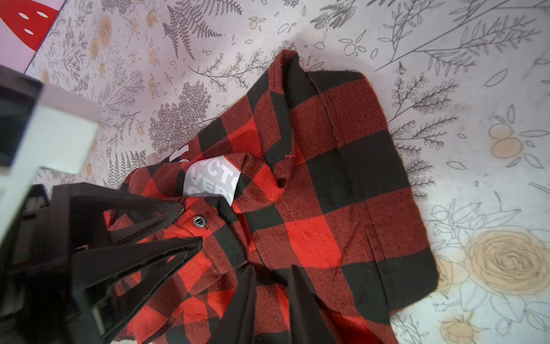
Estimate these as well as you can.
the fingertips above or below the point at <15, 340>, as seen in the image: above
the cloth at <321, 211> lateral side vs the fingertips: right
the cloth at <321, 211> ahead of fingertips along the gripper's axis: 60 millimetres
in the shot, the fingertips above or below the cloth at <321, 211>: below
